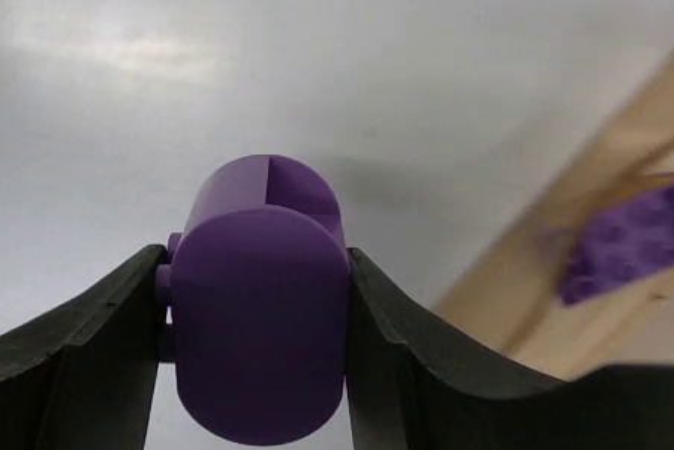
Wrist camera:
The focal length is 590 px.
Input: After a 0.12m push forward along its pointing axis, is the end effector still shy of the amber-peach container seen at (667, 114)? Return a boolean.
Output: False
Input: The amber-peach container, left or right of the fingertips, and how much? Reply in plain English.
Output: 0.162m right, approximately.
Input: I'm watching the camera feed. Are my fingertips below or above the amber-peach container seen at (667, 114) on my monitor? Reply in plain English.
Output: In the image, the fingertips are below the amber-peach container seen at (667, 114).
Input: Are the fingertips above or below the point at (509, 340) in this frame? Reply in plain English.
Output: The fingertips appear above the point at (509, 340) in the frame.
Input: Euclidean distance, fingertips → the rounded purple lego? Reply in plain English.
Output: Around 0.025m to the rounded purple lego.
